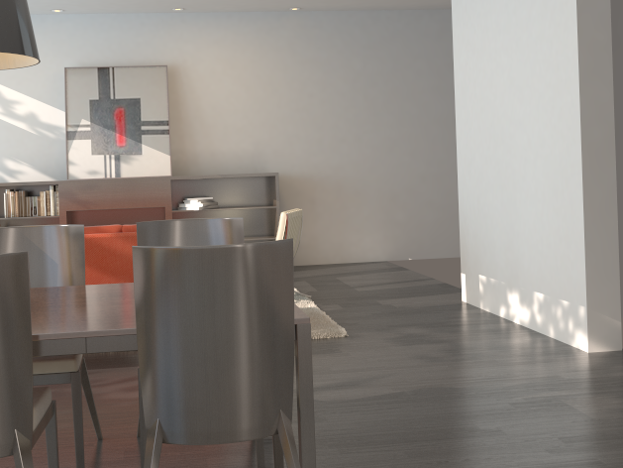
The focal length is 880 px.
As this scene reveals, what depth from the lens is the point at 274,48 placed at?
1071cm

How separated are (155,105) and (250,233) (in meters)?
1.91

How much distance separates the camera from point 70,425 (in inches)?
165

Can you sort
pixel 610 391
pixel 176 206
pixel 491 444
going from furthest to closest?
1. pixel 176 206
2. pixel 610 391
3. pixel 491 444

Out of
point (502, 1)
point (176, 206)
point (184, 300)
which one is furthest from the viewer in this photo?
point (176, 206)

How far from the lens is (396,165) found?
36.3 ft

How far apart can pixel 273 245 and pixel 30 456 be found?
0.93 m

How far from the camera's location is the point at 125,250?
19.1 ft

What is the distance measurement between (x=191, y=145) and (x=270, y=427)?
826 cm

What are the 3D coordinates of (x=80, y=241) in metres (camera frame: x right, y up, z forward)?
(-1.01, -0.03, 3.82)

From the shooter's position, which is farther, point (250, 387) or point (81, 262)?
point (81, 262)

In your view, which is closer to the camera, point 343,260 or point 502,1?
point 502,1

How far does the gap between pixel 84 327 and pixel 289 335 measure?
0.63m

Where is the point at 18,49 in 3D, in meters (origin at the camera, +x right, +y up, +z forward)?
(-1.01, 0.63, 2.96)

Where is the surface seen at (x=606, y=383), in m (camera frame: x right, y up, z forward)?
(1.54, -0.77, 4.70)

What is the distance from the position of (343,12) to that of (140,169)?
3190 mm

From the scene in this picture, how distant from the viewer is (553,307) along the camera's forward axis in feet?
19.3

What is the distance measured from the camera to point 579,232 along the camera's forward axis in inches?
215

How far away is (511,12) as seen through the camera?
246 inches

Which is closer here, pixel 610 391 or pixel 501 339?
pixel 610 391

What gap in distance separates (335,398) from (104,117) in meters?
6.56

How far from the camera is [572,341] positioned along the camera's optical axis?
18.5 feet

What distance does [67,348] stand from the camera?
264 cm
